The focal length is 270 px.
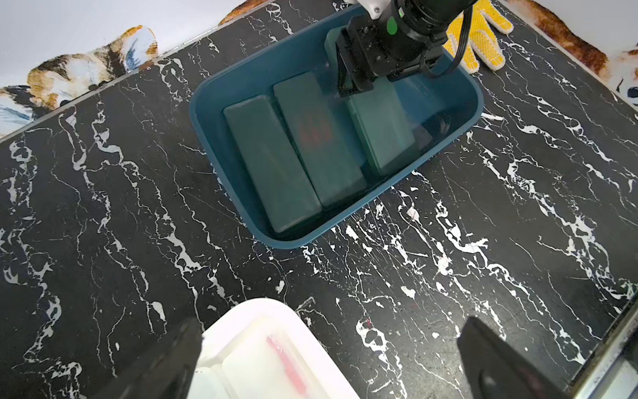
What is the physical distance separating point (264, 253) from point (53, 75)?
0.430 m

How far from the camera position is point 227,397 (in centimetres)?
28.2

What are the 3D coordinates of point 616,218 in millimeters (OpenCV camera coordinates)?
(430, 26, 365)

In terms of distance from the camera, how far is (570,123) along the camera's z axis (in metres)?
0.409

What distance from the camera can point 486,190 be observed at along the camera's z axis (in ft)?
1.248

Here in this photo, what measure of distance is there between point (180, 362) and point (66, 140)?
0.486m

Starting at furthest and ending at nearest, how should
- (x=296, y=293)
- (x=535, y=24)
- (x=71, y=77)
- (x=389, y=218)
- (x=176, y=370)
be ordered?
1. (x=535, y=24)
2. (x=71, y=77)
3. (x=389, y=218)
4. (x=296, y=293)
5. (x=176, y=370)

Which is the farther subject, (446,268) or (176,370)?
(446,268)

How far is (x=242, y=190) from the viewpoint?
1.108 feet

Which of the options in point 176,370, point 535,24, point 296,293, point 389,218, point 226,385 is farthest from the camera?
point 535,24

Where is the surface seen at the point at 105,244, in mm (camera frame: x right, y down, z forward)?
(-279, 54, 371)

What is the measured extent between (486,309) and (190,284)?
1.236 ft

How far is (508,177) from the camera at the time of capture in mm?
386

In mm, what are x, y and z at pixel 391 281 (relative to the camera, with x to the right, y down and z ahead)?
(95, 98, 349)

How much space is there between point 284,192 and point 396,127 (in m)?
0.171

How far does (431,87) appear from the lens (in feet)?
1.316

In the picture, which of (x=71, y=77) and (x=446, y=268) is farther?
(x=71, y=77)

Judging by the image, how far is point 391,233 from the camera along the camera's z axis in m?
0.367

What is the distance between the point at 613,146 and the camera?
15.61 inches

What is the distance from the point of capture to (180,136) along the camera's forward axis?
415mm

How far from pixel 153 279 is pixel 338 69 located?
1.092 feet

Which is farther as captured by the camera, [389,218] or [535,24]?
[535,24]

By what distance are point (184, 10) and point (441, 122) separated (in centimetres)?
46.8
